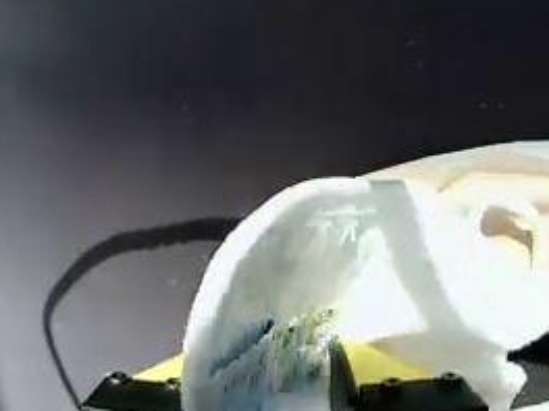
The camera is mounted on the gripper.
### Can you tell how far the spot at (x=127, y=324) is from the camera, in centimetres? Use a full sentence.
The spot at (x=127, y=324) is at a depth of 23.0 centimetres.

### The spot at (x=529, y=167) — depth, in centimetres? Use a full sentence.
The distance from the camera to the spot at (x=529, y=167) is 13.8 centimetres.

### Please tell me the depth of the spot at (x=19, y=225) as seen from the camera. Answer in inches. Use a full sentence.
The depth of the spot at (x=19, y=225) is 10.3 inches.

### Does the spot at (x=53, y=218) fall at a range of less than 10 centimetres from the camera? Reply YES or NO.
NO

